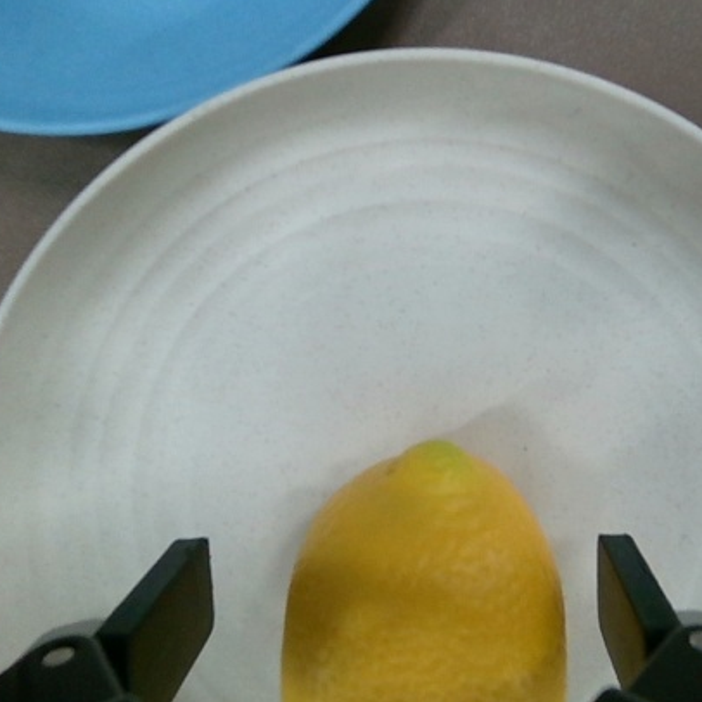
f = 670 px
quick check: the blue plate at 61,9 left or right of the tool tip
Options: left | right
left
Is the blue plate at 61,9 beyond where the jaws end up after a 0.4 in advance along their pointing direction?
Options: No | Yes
Yes
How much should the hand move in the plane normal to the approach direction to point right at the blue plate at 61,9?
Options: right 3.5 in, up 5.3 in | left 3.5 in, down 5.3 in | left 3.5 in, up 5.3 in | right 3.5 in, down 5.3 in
left 3.5 in, up 5.3 in
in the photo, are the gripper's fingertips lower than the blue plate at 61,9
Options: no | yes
yes
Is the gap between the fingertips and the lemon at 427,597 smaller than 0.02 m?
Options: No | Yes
No
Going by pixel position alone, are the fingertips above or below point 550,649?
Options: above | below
above
